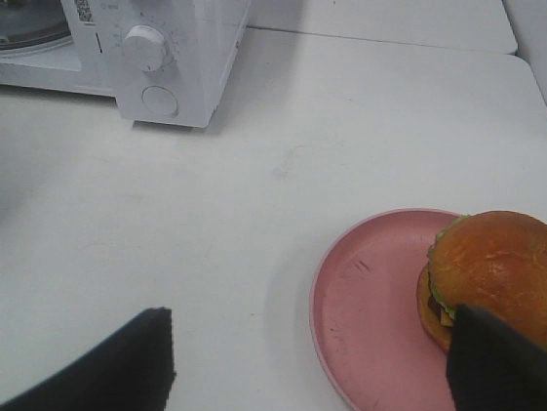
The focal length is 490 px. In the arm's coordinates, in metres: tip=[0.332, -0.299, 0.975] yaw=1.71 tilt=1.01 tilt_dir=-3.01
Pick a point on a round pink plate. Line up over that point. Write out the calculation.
Round pink plate: at (371, 331)
Going straight down, the gripper lands: below the image
Error right in the image ≈ 0.058 m
Error up in the image ≈ 0.113 m
Image right, in the arm's axes = (cos(yaw), sin(yaw)) = (cos(1.71), sin(1.71)) = (-0.139, 0.990)
Image up, in the arm's axes = (-sin(yaw), cos(yaw)) = (-0.990, -0.139)
Move = error right × image right + error up × image up = 0.058 × (-0.139, 0.990) + 0.113 × (-0.990, -0.139) = (-0.120, 0.042) m
Goal = tip + move = (0.332, -0.299) + (-0.120, 0.042) = (0.212, -0.257) m
Distance to move = √((-0.120)² + 0.042²) = 0.127 m
Already lined up (within 0.02 m)? 0.127 ≥ 0.02, so no
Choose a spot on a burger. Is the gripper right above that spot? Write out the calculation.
Burger: at (507, 277)
Going straight down, the gripper lands: below the image
Error right in the image ≈ 0.137 m
Error up in the image ≈ 0.112 m
Image right, in the arm's axes = (cos(yaw), sin(yaw)) = (cos(1.71), sin(1.71)) = (-0.139, 0.990)
Image up, in the arm's axes = (-sin(yaw), cos(yaw)) = (-0.990, -0.139)
Move = error right × image right + error up × image up = 0.137 × (-0.139, 0.990) + 0.112 × (-0.990, -0.139) = (-0.130, 0.120) m
Goal = tip + move = (0.332, -0.299) + (-0.130, 0.120) = (0.202, -0.179) m
Distance to move = √((-0.130)² + 0.120²) = 0.177 m
Lined up (within 0.02 m)? 0.177 ≥ 0.02, so no
